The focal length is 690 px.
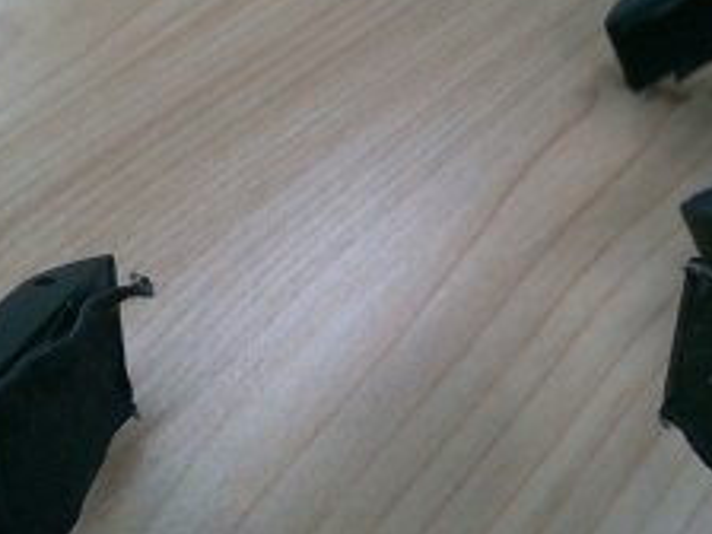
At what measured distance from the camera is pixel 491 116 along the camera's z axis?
0.15 m

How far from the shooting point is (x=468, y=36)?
167mm

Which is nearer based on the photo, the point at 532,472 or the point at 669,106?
the point at 532,472

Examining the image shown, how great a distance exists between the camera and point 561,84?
0.541ft

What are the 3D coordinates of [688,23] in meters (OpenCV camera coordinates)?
(0.073, -0.053, 0.155)

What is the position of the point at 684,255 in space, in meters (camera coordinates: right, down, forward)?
(0.068, -0.002, 0.146)

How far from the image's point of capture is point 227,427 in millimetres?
110

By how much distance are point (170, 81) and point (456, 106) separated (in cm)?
6.2

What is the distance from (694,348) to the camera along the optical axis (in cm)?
8.7

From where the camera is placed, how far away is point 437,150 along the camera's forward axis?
14.7cm

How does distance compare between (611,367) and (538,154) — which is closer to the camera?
(611,367)

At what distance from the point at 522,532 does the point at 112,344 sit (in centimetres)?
7.1

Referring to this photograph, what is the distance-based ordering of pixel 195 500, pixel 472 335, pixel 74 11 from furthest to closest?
pixel 74 11
pixel 472 335
pixel 195 500

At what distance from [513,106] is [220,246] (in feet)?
0.25

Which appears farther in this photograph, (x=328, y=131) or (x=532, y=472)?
(x=328, y=131)

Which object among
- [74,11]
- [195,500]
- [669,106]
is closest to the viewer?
[195,500]

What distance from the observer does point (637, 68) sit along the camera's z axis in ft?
0.53

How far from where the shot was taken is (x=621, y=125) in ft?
0.53

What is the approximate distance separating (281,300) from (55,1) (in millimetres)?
86

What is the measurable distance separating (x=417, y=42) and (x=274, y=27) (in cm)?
3.3

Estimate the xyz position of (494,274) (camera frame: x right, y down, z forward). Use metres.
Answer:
(0.027, 0.002, 0.134)

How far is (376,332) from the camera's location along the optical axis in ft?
0.41

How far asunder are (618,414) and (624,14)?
0.09m
